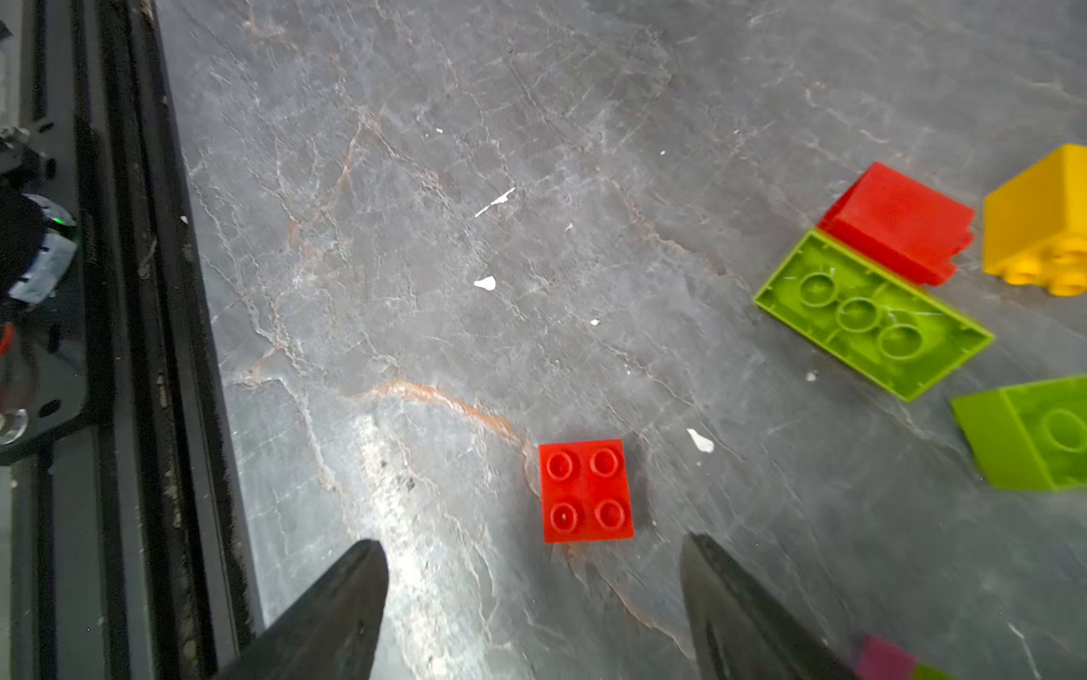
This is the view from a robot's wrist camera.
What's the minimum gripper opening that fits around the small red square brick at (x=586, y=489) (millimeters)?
That'd be about 32 mm.
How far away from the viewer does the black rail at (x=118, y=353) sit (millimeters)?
Approximately 191 mm.
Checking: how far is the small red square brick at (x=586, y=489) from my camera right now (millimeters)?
138 mm from the camera.
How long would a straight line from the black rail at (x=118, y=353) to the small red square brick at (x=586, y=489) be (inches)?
I'd say 9.4 in.
